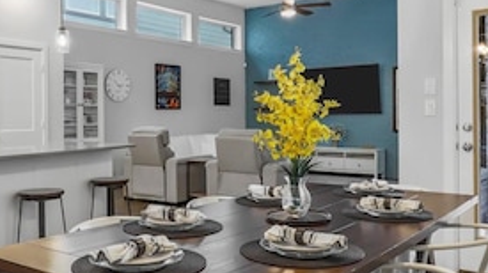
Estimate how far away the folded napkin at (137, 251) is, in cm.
162.2
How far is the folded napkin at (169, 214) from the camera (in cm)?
215.8
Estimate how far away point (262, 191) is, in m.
2.73
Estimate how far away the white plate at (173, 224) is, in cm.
208.4
